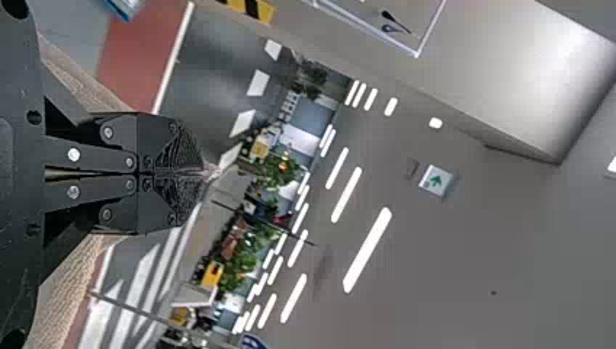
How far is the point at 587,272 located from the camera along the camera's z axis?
1470mm

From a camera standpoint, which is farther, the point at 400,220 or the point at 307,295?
the point at 307,295

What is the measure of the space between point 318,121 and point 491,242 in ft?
41.529

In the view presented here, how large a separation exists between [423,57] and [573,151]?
3.430 feet

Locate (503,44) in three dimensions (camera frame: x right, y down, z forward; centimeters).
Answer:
(107.1, -70.7, 170.9)

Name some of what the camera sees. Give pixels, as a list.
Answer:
- towel (69, 291)

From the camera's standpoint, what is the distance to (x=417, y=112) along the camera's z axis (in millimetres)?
4577

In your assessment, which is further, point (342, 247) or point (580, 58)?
point (342, 247)

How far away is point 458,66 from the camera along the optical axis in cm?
173.7

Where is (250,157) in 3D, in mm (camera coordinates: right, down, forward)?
(-1592, -427, 8730)

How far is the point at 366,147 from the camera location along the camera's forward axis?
6.669m

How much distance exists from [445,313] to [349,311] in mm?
1832

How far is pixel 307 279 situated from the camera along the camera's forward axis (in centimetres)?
656.7

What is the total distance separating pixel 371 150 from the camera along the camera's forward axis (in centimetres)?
621.9

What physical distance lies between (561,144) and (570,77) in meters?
0.376

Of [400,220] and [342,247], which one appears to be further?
[342,247]

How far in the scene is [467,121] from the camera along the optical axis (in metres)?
2.011

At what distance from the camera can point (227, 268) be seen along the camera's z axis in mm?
10167
